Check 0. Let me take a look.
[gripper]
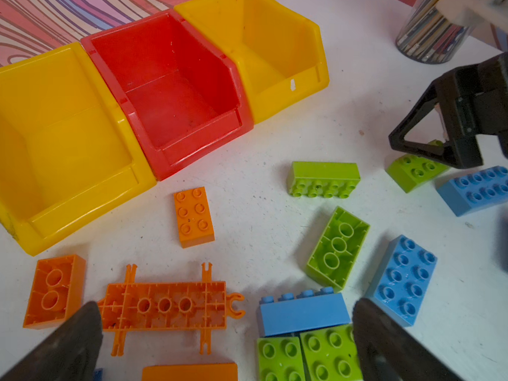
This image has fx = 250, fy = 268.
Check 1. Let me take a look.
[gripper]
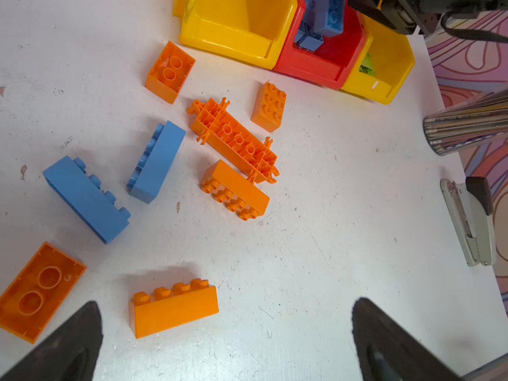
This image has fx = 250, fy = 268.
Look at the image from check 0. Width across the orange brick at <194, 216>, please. approx. 3.2cm
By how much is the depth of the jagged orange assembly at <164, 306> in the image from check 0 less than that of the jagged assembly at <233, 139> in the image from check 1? 6.2cm
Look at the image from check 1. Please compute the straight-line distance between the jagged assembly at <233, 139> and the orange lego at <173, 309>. approx. 15.6cm
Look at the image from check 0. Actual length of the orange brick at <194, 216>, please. approx. 5.1cm
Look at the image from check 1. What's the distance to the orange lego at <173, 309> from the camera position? approx. 18.7cm
